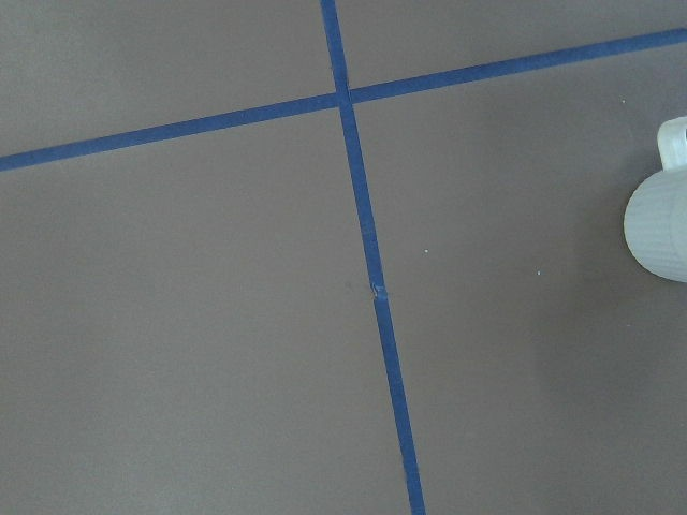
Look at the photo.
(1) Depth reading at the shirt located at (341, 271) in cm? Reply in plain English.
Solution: I can't tell, because I don't see any shirt.
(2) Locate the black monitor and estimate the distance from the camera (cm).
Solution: This photo doesn't show any black monitor.
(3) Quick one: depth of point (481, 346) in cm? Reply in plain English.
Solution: It's roughly 35.1 centimetres from the lens.
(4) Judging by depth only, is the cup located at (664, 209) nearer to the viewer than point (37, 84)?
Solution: Yes.
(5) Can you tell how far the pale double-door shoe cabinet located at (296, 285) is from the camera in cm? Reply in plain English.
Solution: This photo doesn't show any pale double-door shoe cabinet.
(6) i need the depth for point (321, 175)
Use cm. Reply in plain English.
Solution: The camera is 34.7 centimetres from point (321, 175).
